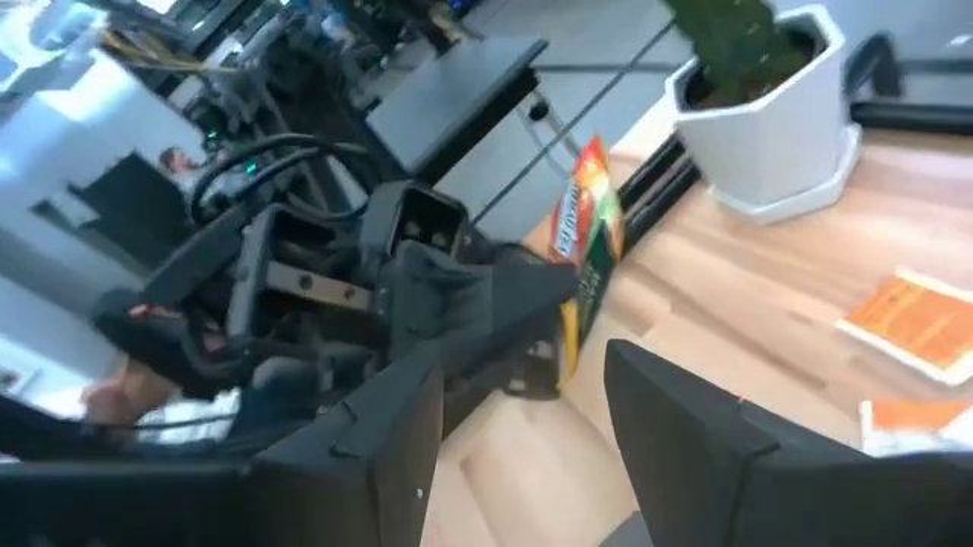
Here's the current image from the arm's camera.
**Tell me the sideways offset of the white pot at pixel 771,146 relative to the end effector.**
22.8 centimetres right

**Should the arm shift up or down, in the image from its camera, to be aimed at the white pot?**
Up

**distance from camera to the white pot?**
Approx. 40.3 centimetres

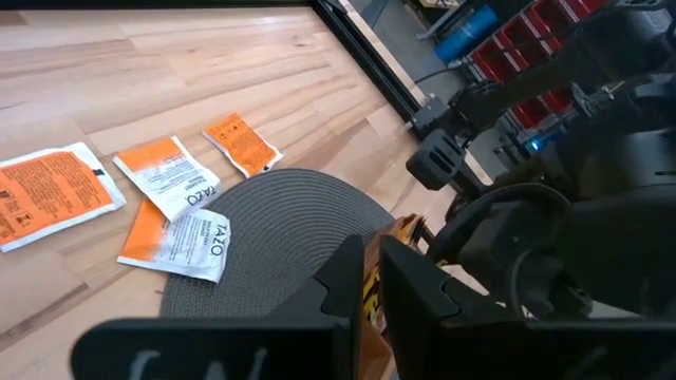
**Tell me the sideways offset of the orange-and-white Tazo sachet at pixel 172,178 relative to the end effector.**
16.4 centimetres left

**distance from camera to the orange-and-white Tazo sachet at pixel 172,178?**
Approx. 31.1 centimetres

